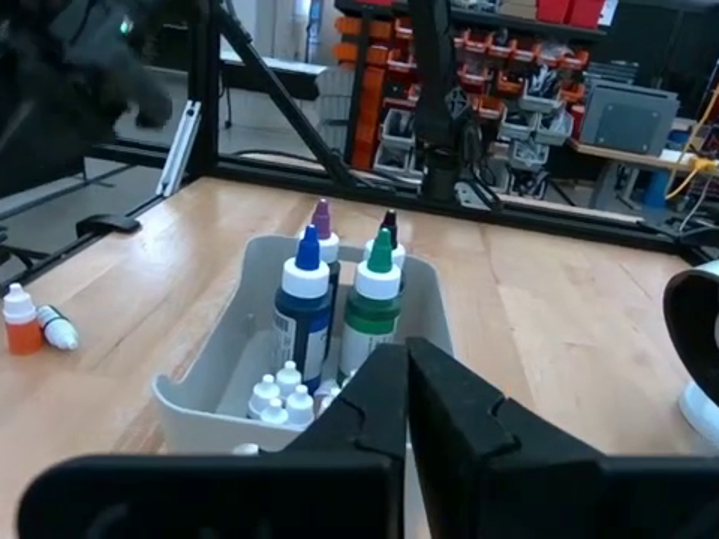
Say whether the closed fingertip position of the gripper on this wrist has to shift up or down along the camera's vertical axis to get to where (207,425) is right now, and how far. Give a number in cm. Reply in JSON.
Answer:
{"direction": "down", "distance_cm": 4.4}

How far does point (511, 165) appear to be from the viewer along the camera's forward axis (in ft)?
7.200

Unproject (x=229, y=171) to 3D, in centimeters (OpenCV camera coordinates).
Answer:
(-19.4, -14.7, 72.7)

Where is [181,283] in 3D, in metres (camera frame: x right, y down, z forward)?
(-0.161, 0.013, 0.441)

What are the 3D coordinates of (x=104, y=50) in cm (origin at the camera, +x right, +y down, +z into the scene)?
(-14.1, -12.1, 26.6)

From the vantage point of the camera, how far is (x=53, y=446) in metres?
0.263

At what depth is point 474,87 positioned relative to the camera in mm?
2141

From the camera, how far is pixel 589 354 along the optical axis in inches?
16.88

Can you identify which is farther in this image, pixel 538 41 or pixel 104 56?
pixel 538 41

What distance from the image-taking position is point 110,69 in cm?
26.5

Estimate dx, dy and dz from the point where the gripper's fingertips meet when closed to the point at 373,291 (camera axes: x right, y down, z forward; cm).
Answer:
(-0.2, -0.6, 18.0)

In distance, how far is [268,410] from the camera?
246 millimetres

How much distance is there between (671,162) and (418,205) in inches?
73.38

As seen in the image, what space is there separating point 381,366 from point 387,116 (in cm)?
236.6

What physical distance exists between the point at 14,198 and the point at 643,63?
408.8cm

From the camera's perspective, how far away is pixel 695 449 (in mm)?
333

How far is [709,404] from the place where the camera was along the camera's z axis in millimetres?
363

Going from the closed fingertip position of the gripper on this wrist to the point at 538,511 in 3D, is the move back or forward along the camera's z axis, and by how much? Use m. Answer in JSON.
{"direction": "back", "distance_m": 0.064}

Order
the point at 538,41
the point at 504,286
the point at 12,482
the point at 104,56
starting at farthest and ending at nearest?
the point at 538,41 > the point at 504,286 > the point at 104,56 > the point at 12,482

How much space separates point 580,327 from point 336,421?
45.7 cm

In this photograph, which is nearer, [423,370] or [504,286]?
[423,370]

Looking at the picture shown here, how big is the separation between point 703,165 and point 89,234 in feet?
7.754

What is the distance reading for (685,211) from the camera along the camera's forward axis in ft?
10.175

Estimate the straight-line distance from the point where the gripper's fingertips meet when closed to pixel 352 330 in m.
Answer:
0.192

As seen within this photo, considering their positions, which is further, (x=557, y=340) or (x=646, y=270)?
(x=646, y=270)

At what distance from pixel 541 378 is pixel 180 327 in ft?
0.946

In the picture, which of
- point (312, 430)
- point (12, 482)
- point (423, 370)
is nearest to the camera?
point (312, 430)
